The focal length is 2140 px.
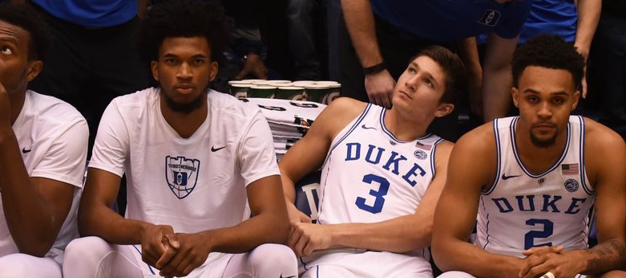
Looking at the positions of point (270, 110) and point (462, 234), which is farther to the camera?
point (270, 110)

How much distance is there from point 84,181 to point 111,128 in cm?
34

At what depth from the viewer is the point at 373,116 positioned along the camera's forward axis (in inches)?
335

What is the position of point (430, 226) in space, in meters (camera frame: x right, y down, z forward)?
(0.43, 0.32, 7.78)

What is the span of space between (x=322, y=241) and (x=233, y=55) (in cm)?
392

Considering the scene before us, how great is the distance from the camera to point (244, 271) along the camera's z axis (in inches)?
273

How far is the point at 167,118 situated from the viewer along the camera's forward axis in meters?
7.40

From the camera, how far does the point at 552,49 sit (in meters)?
7.20

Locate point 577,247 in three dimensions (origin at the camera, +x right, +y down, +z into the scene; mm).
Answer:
(939, 386, 7573)

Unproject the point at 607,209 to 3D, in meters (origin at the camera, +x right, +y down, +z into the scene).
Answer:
(0.99, 0.24, 7.17)

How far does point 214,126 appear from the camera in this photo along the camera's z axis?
7.43m

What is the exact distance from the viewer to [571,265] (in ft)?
21.8

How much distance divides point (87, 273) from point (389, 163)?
1.88m

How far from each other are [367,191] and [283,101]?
1.12 meters

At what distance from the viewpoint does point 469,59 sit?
9.17 meters

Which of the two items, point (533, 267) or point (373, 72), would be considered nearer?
point (533, 267)

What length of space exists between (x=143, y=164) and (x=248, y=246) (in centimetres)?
62

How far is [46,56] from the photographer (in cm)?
742

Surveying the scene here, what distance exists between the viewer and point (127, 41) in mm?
9122

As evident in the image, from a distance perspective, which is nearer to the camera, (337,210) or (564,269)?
(564,269)

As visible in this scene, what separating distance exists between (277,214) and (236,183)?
392 mm
